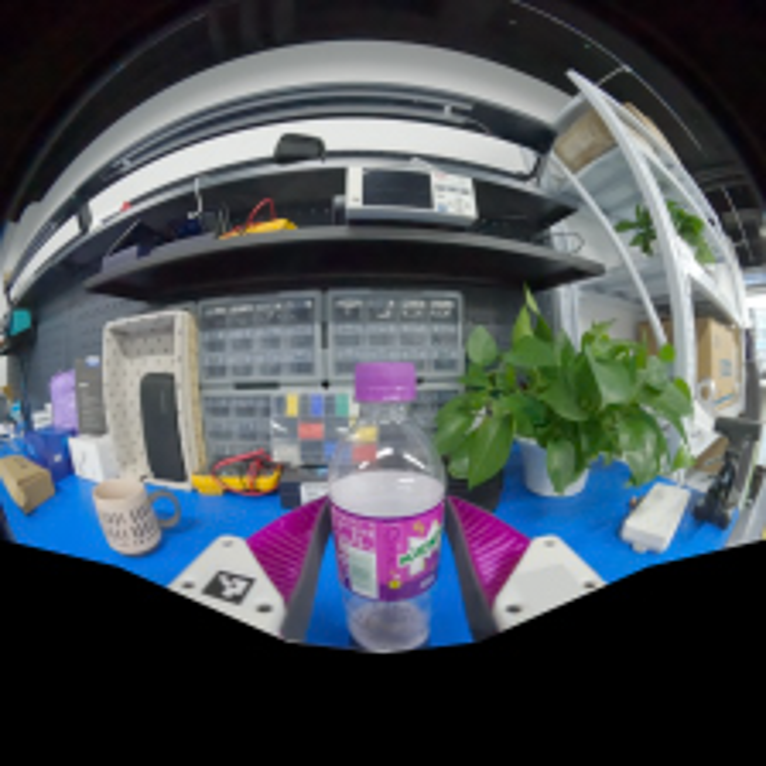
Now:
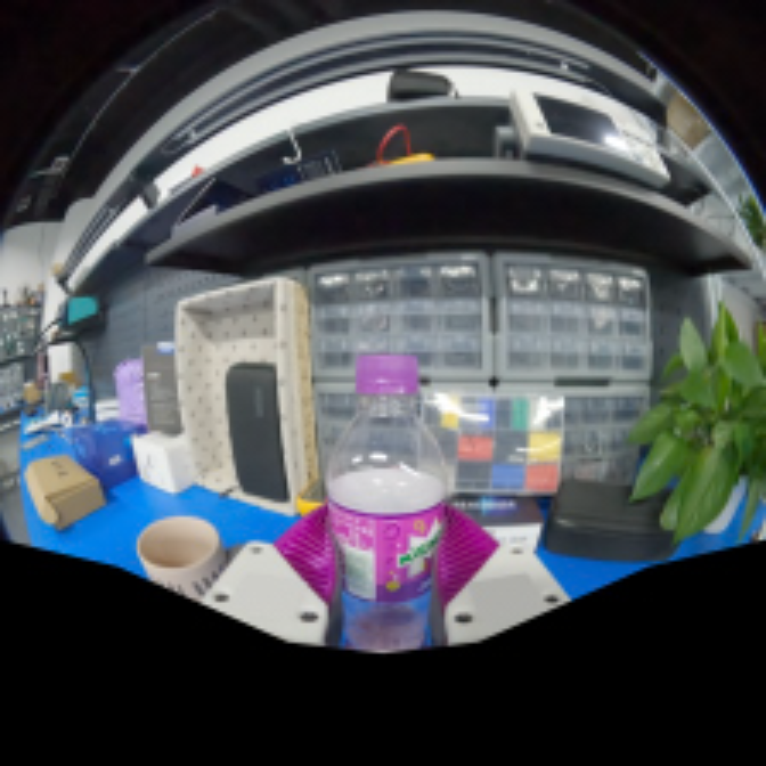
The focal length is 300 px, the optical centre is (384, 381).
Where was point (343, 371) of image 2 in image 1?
[221, 379]
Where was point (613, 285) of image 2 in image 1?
[425, 307]
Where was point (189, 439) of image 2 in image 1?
[113, 437]
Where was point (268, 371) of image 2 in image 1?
[169, 378]
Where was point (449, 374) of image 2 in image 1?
[293, 379]
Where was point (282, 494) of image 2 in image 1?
[180, 473]
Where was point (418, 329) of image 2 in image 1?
[271, 347]
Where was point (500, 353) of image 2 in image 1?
[329, 363]
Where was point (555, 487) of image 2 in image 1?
hidden
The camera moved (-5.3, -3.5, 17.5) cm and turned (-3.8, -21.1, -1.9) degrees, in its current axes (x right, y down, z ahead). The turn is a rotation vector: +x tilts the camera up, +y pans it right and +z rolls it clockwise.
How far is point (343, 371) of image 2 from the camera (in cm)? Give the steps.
In image 1: (221, 379)
Lens distortion: too large to triangulate
Estimated depth ≈ 45.8 cm
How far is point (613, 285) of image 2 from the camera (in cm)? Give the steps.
In image 1: (425, 307)
Lens distortion: too large to triangulate
Estimated depth ≈ 33.2 cm
